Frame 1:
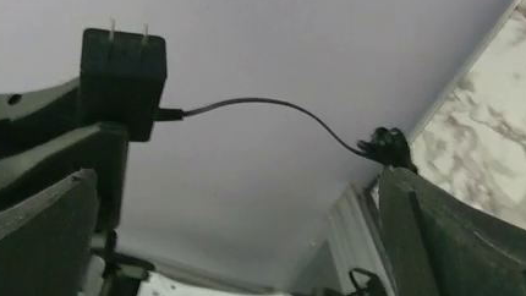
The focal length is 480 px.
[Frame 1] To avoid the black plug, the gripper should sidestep right.
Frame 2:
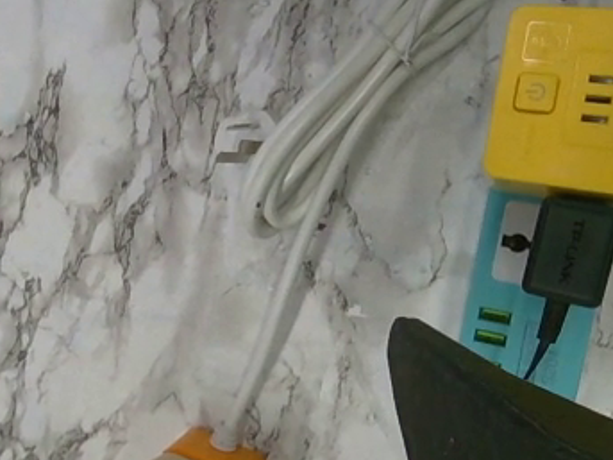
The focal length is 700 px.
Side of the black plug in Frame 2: right.
